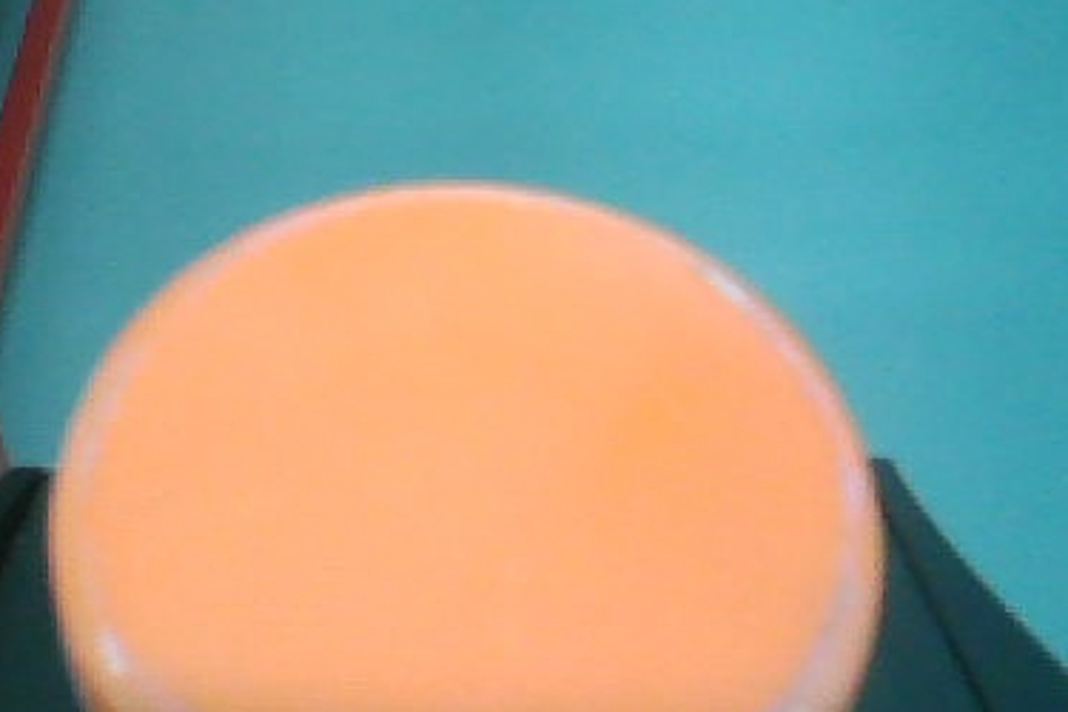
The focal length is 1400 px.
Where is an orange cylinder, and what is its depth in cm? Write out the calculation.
Pixel: (465, 514)
Edges: (49, 542), (884, 542)
Apparent size = 884 - 49 = 835 px
Real size ≈ 4.9 cm
Depth = focal length × real size / apparent size = 1400 × 4.9 / 835 = 8.2 cm
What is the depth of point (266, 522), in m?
0.087
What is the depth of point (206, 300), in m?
0.097
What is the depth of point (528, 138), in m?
1.741
